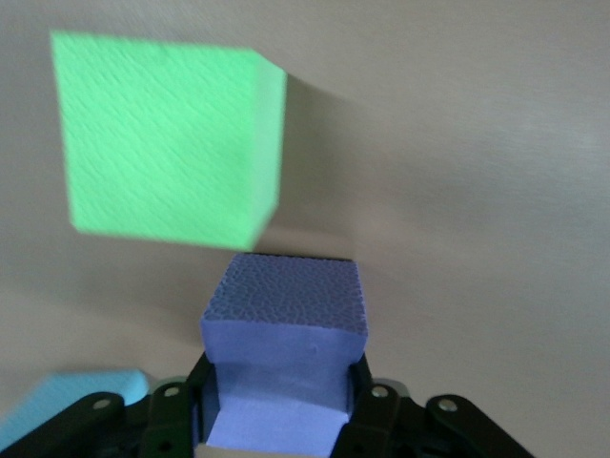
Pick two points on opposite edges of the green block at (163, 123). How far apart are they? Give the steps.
True size ≈ 5.9 cm
Edge pixels: (153, 238), (171, 43)
Size in the image = √((171 − 153)² + (238 − 43)²) = 196 px
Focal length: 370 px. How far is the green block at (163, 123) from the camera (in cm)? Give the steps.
Depth = focal length × true size ÷ size in the image = 370 × 5.9 ÷ 196 = 11.1 cm
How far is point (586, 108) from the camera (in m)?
0.156
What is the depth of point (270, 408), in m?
0.145
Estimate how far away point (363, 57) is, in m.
0.156
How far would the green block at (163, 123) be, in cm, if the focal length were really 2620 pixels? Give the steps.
Depth = focal length × true size ÷ size in the image = 2620 × 5.9 ÷ 196 = 78.9 cm
